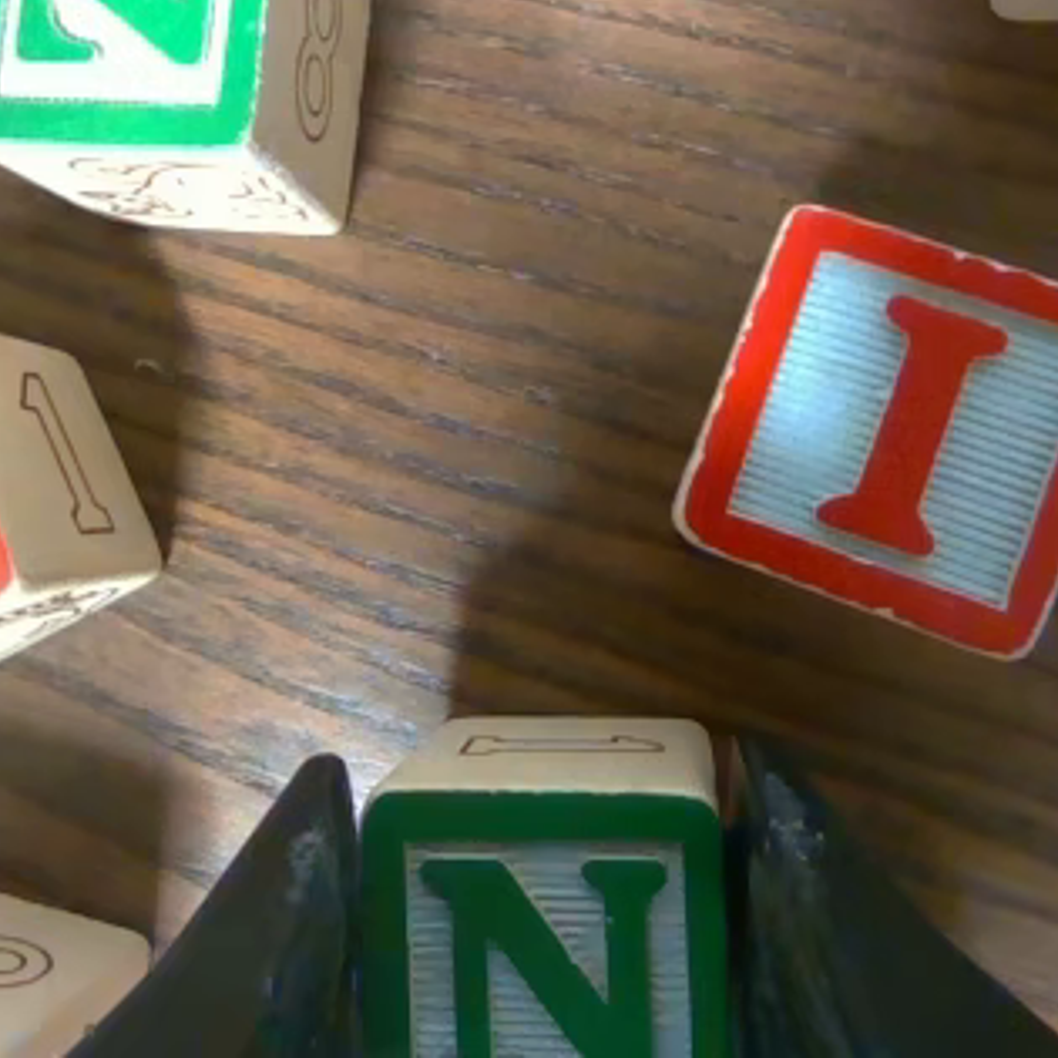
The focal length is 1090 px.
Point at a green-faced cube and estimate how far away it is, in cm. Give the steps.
Pixel: (542, 885)
Edges: (364, 888), (723, 888)
Size in the image = 723 - 364 = 359 px
Actual size ≈ 2.6 cm
Distance from the camera = focal length * actual size / size in the image = 1090 * 2.6 / 359 = 7.9 cm
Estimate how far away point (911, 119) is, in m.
0.117
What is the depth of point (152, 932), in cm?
12.3
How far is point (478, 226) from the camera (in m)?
0.123
